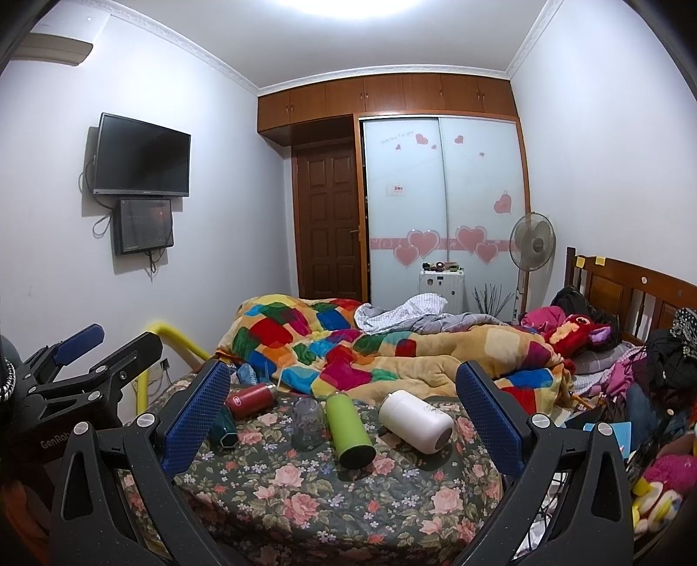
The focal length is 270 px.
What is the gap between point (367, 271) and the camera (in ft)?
7.830

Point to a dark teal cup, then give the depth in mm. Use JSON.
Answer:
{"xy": [223, 428], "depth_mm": 438}

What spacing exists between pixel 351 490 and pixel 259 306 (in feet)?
3.192

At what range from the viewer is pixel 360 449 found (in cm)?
38.6

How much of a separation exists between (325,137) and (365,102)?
2.518 feet

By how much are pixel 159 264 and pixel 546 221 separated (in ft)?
8.396

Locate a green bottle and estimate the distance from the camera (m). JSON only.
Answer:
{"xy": [348, 430], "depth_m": 0.429}

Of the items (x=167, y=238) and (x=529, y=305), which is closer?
(x=167, y=238)

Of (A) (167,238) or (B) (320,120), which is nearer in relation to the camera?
(A) (167,238)

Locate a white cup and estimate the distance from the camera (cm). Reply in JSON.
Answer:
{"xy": [415, 420], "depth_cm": 41.3}

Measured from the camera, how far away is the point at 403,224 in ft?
7.376

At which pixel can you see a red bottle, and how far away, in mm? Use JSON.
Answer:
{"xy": [250, 399], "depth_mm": 548}

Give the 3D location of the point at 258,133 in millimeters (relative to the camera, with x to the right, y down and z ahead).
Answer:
(-841, -1576, 2335)

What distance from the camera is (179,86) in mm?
1204

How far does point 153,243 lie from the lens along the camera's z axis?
1.209 meters

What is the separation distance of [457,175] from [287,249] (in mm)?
2056

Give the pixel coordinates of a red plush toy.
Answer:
[579,333]

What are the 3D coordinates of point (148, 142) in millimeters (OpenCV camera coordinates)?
(-1063, -808, 1044)

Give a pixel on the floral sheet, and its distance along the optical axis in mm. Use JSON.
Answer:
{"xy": [304, 500], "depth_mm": 331}

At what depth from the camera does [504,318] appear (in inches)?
78.68

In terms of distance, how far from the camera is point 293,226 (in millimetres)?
3112

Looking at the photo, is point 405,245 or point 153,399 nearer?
point 153,399

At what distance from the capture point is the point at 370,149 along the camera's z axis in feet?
7.111
